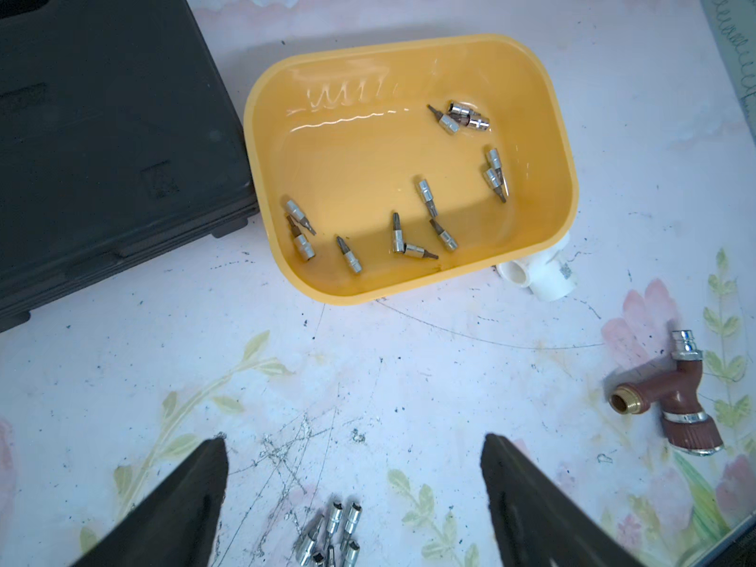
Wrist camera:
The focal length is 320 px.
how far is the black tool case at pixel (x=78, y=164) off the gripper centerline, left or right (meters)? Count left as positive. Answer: 0.162
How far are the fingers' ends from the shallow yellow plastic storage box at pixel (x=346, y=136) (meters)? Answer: 0.251
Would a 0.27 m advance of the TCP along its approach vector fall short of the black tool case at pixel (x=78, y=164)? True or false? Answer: False.
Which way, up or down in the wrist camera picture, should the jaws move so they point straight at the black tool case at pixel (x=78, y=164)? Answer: up
